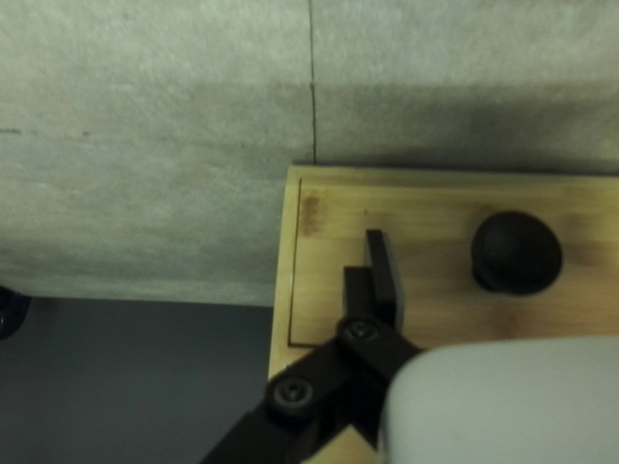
Q1. How far back from the lens is the cabinet door at pixel (x=439, y=206)?
(A) 0.871m (B) 0.519m (C) 0.185m (D) 0.310m
A1. (C)

Q2. Compute the norm of the vector from the cabinet door at pixel (x=439, y=206) to the round knob at pixel (x=516, y=253).
(A) 0.063m (B) 0.038m
A2. (B)

Q3. Nearer to camera: the surface at (x=605, y=431), or the round knob at pixel (x=516, y=253)?
(A) the surface at (x=605, y=431) (B) the round knob at pixel (x=516, y=253)
A3. (A)

Q4. The surface at (x=482, y=429) and the surface at (x=282, y=64): distance?
(A) 0.120m (B) 0.200m (C) 0.335m (D) 0.559m
A4. (A)

Q5. By what amount is the surface at (x=607, y=175) deeper than the surface at (x=347, y=422)?
(A) 0.021m (B) 0.090m (C) 0.043m (D) 0.187m
A5. (B)

